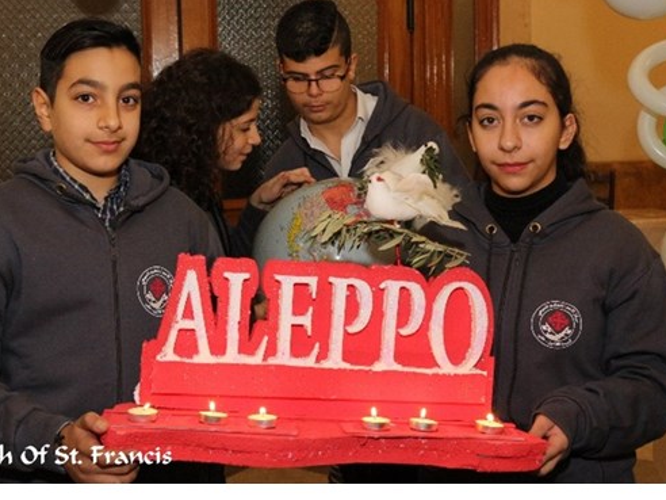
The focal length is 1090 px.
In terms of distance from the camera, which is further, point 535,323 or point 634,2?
point 634,2

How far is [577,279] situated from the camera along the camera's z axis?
2207 mm

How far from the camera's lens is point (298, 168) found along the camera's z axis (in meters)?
3.13

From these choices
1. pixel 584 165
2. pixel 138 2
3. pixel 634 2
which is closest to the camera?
pixel 584 165

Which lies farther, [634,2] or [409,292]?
[634,2]

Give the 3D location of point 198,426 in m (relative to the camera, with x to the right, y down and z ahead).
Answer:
(-0.25, 0.33, 2.01)

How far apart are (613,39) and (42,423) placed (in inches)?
190

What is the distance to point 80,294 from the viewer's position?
2091 millimetres

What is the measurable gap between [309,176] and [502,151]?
81 centimetres

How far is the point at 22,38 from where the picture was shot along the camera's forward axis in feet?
14.4

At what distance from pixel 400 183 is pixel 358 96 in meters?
1.31

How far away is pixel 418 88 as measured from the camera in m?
4.92

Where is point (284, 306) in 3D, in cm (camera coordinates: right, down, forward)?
(-9, 11, 209)

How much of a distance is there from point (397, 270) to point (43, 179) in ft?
2.40

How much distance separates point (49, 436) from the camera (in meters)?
1.95

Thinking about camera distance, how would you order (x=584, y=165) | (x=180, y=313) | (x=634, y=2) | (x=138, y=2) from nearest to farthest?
(x=180, y=313), (x=584, y=165), (x=634, y=2), (x=138, y=2)

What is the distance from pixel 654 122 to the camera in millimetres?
3583

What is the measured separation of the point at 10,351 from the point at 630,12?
1970mm

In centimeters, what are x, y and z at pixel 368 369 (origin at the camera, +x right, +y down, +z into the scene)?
(7, 23, 210)

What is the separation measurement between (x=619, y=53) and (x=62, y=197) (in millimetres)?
4563

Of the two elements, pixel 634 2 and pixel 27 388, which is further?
pixel 634 2

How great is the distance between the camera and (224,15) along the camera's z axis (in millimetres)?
4635

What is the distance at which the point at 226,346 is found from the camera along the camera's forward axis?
6.87 feet
